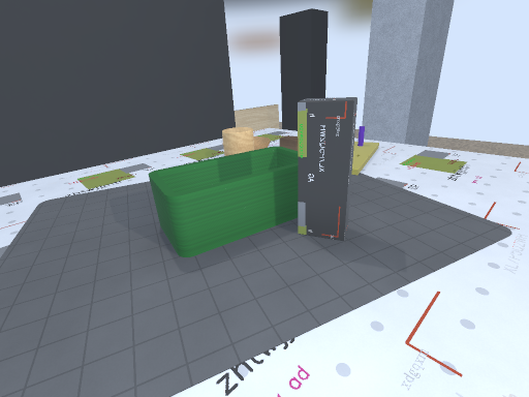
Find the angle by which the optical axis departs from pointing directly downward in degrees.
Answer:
66
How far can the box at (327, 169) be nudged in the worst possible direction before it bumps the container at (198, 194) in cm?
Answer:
1.1
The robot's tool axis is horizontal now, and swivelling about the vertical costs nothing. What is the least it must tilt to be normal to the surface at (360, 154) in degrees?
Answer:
90
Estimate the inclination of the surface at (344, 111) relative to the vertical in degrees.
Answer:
0
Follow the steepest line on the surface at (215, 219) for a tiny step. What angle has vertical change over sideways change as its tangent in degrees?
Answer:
90
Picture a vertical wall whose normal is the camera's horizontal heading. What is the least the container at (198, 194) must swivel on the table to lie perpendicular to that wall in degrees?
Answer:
59
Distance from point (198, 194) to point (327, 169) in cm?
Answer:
9.7
